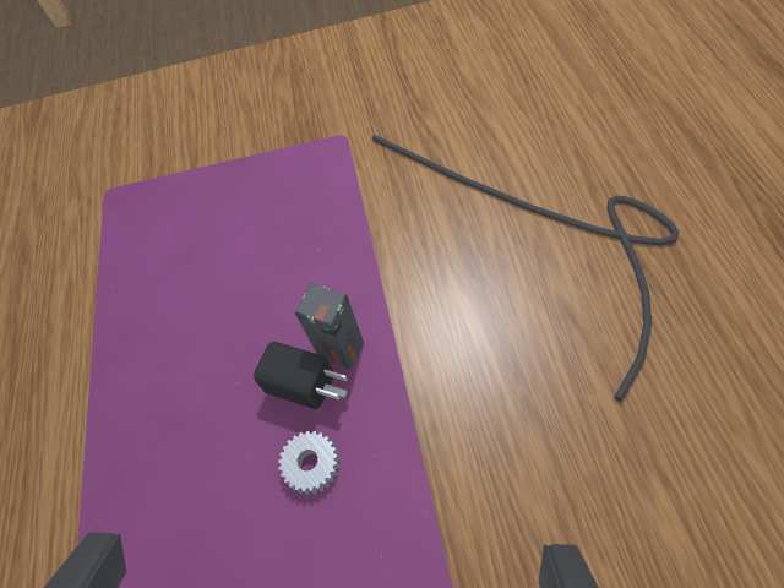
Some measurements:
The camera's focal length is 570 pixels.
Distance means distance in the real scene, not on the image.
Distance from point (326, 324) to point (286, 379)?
Approximately 5.0 cm
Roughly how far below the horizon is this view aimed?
Approximately 59°
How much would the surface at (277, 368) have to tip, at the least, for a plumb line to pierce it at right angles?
Approximately 0°
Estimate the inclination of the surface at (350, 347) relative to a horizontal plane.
Approximately 90°
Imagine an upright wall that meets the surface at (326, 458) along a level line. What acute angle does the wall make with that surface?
Approximately 89°
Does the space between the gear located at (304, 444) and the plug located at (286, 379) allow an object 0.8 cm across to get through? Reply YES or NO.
YES
